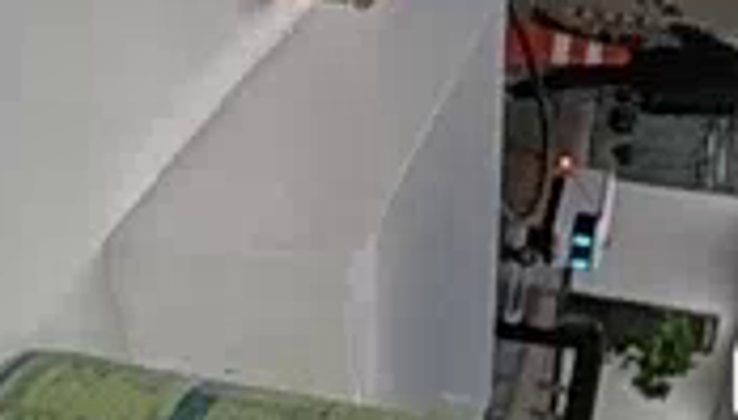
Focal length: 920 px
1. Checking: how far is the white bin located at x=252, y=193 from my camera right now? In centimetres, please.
34.3 cm
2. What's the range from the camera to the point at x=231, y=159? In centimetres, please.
36.2 cm
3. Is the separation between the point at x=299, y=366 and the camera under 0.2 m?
No
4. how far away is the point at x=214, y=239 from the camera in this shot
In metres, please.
0.322 m
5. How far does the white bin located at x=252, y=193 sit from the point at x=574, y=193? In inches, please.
275.3 in
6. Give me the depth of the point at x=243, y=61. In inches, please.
16.1 in
